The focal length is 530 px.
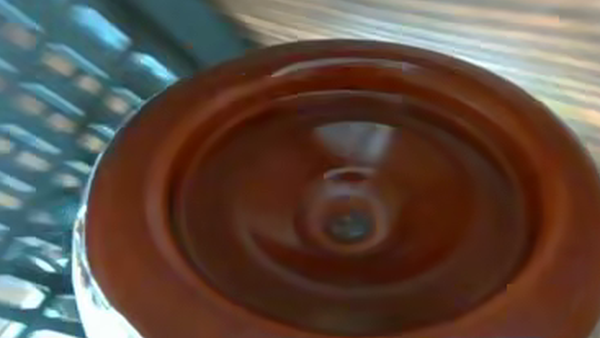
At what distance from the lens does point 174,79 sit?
306mm

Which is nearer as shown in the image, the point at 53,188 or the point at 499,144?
the point at 499,144

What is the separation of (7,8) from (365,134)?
0.227 metres

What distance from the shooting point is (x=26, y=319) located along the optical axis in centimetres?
28.3

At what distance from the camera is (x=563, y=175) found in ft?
0.225

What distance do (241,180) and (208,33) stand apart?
0.259 meters

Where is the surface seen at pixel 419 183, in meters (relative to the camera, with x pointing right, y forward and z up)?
(0.017, 0.075, -0.002)

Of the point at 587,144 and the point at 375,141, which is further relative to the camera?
the point at 587,144

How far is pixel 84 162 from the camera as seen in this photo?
0.284 meters

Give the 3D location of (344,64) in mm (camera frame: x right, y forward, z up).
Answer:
(7, 82, 16)

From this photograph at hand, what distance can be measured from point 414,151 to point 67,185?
245 mm

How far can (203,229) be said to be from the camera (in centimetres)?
6.9

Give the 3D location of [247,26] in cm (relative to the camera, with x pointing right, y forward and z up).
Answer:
(-2.8, 30.4, 7.8)

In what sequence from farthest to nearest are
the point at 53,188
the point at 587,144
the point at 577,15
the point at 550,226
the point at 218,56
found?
the point at 218,56, the point at 53,188, the point at 587,144, the point at 577,15, the point at 550,226

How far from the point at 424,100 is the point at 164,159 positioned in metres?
0.039

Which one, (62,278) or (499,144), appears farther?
(62,278)

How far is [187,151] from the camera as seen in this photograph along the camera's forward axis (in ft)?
0.244

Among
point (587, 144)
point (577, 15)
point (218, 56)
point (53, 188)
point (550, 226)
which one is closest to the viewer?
point (550, 226)

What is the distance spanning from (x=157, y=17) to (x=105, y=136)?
69mm

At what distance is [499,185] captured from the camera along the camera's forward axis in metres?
0.072

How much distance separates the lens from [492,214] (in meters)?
0.070

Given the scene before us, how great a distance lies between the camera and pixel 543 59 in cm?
14.7

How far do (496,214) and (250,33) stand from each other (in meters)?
0.258
